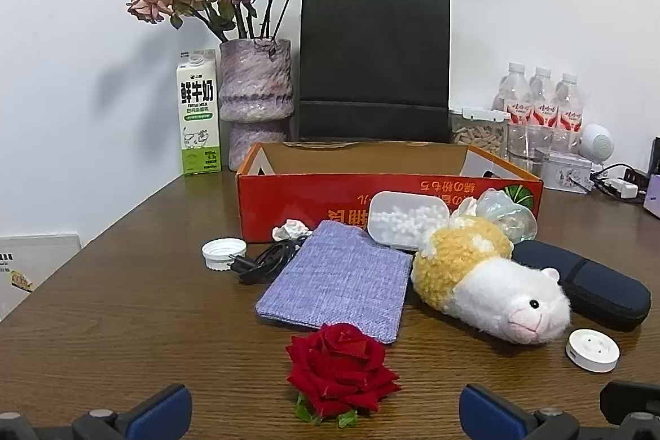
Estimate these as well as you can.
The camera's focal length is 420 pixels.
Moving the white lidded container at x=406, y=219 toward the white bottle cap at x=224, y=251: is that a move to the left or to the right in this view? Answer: left
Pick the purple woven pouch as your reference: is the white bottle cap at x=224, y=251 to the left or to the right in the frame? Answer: left
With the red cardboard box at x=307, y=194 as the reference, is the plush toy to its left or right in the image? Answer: right
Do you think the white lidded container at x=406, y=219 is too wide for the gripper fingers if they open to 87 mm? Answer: No.
